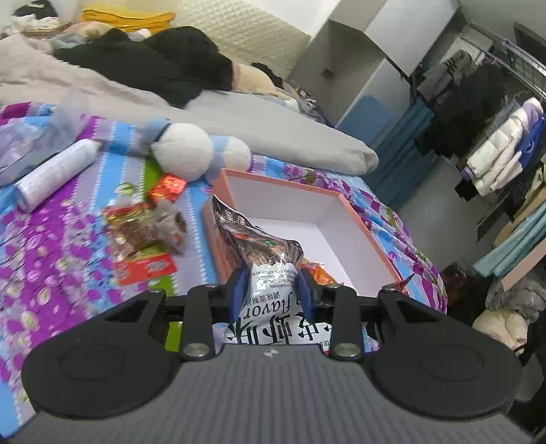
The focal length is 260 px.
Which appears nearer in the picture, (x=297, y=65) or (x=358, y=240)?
(x=358, y=240)

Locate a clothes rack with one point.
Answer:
(491, 113)

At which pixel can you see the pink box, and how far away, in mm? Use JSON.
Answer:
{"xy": [361, 232], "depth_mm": 594}

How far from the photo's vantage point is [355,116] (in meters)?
1.987

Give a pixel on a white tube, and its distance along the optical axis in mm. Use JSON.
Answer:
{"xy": [55, 174], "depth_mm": 330}

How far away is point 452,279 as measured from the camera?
1536mm

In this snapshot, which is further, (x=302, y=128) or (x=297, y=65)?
(x=297, y=65)

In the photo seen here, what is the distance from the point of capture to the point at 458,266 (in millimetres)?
1587

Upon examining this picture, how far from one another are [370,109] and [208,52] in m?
1.508

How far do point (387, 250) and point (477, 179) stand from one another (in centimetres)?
87.6

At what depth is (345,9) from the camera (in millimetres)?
1539

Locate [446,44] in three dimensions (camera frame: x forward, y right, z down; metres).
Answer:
(1.689, 1.747, -1.710)

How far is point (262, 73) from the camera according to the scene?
1259 millimetres

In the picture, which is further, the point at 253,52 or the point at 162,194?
the point at 253,52

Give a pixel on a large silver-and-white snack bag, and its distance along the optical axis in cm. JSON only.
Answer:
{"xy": [269, 273], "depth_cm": 14.6}

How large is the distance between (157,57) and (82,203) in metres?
0.557

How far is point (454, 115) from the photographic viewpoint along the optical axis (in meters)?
1.198

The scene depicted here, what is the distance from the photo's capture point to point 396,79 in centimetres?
189.5

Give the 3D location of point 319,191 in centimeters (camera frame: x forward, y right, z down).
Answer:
(62.0, 11.4, -5.7)

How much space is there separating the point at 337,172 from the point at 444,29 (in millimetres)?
2209

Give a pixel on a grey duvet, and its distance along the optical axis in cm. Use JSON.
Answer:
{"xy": [273, 126], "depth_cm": 90.6}

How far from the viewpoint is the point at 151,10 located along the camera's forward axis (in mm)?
1158
